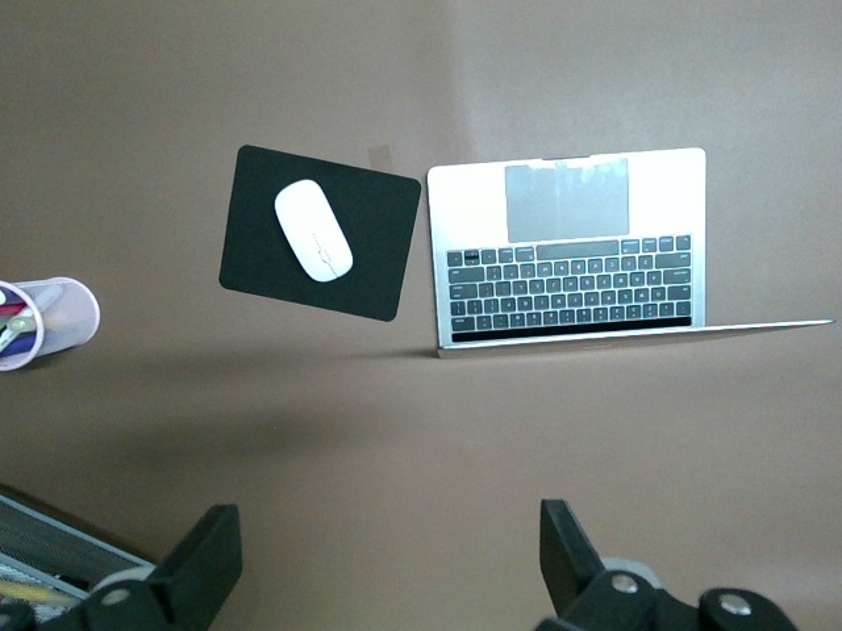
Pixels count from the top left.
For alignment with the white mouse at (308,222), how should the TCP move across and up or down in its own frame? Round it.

left 12 cm / up 13 cm

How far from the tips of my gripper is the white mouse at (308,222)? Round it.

approx 43 cm

